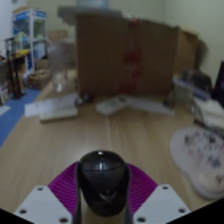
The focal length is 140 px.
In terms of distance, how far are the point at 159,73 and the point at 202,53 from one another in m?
2.076

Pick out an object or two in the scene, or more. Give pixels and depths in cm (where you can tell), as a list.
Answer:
- worktop (150, 137): 35.5 cm
- wooden floor (89, 139): 33.7 cm
- black mouse (102, 180)

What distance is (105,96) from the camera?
0.556 m

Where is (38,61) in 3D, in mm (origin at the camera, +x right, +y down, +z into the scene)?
(-1656, -1182, 2727)

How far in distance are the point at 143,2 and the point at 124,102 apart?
4042 millimetres

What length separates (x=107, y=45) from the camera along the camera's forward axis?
45.4 cm

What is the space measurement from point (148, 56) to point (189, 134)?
12.89 inches

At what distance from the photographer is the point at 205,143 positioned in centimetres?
32.8

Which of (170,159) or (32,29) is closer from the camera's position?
(170,159)

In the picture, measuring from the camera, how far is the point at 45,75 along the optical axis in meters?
2.457

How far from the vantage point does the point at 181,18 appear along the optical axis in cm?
226.2

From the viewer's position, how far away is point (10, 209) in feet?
0.469

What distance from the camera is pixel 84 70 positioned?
1.601ft

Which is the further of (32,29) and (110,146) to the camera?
(32,29)

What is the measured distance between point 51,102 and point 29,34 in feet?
10.428

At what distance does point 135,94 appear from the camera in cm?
58.1

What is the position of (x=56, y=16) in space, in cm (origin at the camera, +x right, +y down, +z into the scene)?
(-148.7, -268.4, 296.9)

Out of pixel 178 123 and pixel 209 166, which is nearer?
pixel 209 166
